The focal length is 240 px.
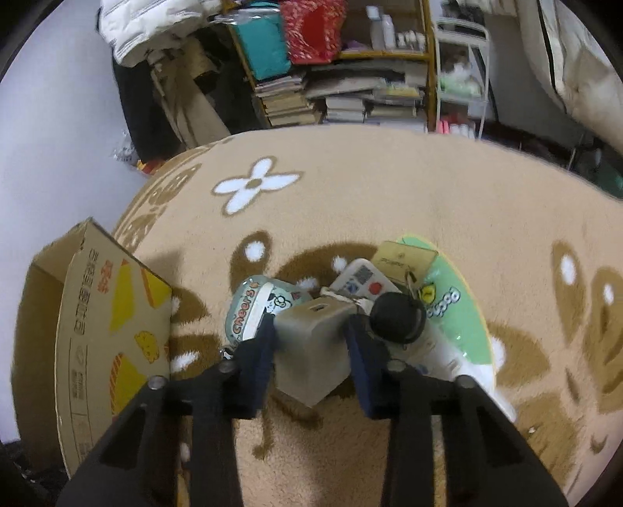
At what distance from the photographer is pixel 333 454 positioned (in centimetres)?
11.3

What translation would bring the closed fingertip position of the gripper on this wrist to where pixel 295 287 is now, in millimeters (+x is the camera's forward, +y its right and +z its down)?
(26, -11, -18)

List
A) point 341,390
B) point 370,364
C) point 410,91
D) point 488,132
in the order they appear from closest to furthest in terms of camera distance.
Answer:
point 370,364
point 341,390
point 410,91
point 488,132

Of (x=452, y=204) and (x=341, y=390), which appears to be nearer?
(x=341, y=390)

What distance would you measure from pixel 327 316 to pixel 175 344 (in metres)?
0.147

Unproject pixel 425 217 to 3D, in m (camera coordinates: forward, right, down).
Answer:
(0.187, 0.097, -0.036)

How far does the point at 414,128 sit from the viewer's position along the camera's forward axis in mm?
802

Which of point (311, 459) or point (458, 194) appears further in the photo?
point (458, 194)

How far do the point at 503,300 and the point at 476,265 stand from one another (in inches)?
1.39

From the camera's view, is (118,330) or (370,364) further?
(118,330)

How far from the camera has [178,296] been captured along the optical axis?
19.5 centimetres

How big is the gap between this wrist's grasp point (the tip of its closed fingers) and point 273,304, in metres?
0.032

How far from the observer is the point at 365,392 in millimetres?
69

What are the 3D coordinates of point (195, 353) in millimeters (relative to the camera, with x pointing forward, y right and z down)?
(165, -93, 75)

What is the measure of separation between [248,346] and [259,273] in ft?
0.333

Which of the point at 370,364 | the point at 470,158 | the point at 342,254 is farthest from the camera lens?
the point at 470,158

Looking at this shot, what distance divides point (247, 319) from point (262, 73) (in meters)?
0.916

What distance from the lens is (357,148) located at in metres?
0.258

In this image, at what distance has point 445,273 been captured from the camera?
14.1cm

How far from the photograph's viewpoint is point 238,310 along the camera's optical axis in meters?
0.153

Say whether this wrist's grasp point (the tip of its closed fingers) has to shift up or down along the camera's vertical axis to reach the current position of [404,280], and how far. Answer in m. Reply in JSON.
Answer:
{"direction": "up", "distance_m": 0.023}

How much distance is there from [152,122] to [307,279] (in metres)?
0.978

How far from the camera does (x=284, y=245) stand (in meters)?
0.198

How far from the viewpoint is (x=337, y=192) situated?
0.727 feet

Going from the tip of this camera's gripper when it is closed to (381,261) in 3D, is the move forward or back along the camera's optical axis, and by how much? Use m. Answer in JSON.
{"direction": "forward", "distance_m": 0.032}

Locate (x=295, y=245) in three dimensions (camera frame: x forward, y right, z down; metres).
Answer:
(0.195, -0.013, -0.011)

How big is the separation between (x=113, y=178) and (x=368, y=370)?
1.246 meters
